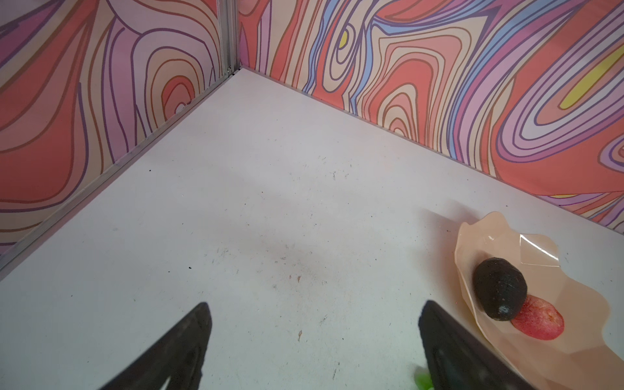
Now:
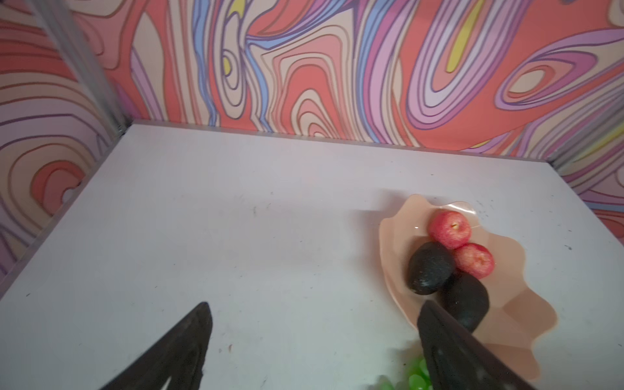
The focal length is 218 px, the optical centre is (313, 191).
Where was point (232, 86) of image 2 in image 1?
[340, 60]
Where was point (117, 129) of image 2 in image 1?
[226, 69]
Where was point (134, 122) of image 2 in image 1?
[242, 67]
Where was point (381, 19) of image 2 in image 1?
[512, 34]
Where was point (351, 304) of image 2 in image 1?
[411, 289]
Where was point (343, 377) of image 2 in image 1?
[394, 348]
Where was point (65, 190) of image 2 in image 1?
[180, 103]
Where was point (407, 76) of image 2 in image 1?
[514, 99]
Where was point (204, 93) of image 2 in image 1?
[312, 59]
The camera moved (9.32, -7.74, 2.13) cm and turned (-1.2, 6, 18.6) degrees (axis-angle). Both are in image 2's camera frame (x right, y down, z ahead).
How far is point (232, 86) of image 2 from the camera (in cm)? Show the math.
In image 1: (340, 60)
Lens distortion: small, but non-square pixels can throw off triangulation
Estimated depth ≈ 49.0 cm
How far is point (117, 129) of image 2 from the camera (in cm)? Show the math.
In image 1: (226, 69)
Lens distortion: small, but non-square pixels can throw off triangulation
Estimated depth ≈ 52.3 cm
